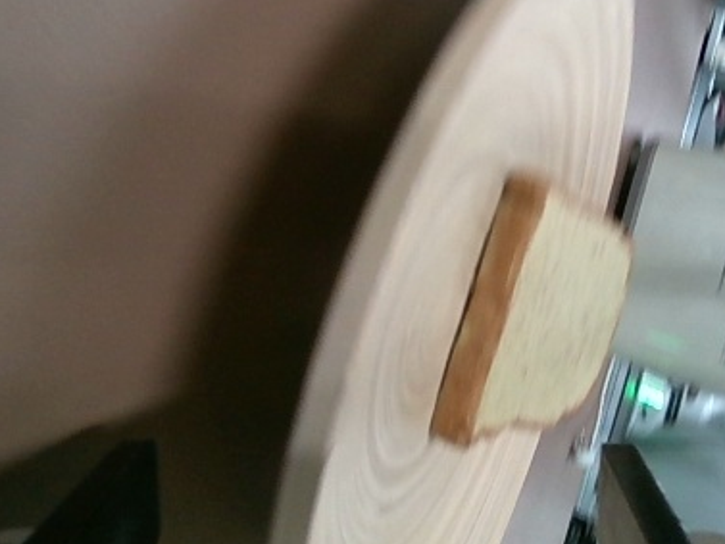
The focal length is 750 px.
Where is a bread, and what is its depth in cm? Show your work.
Location: (549, 312)
Edges: (504, 429), (576, 202)
Size in the image = sqrt((576 - 504)**2 + (429 - 202)**2) = 238 px
Actual size ~ 10.0 cm
Distance = focal length * actual size / size in the image = 750 * 10.0 / 238 = 31.5 cm
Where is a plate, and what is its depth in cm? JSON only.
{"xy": [443, 512], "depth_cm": 31.4}
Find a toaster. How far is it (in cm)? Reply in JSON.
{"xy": [712, 283], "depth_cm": 73.7}
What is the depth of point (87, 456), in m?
0.14
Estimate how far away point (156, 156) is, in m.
0.14
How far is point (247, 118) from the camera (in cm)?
16.6
